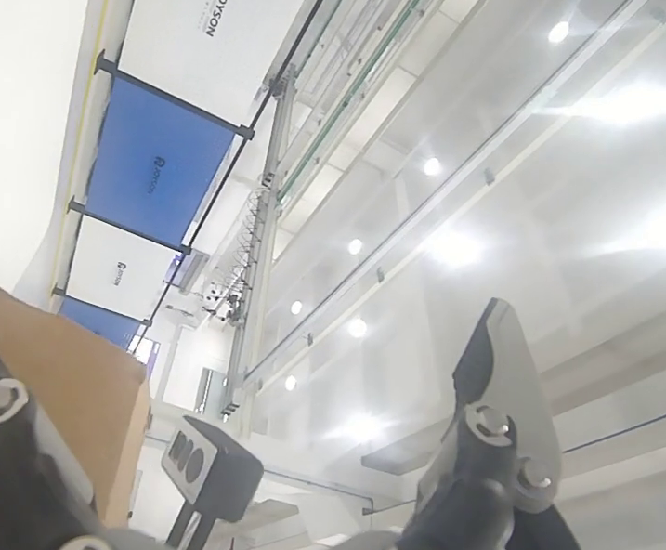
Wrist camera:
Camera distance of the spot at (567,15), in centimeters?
It's 427.6 cm away.
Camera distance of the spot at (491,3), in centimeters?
It's 501.0 cm away.
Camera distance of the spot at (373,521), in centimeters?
It's 614.2 cm away.
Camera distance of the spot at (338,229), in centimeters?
It's 672.2 cm away.
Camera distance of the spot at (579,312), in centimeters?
It's 459.4 cm away.
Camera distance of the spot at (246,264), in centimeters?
It's 725.9 cm away.
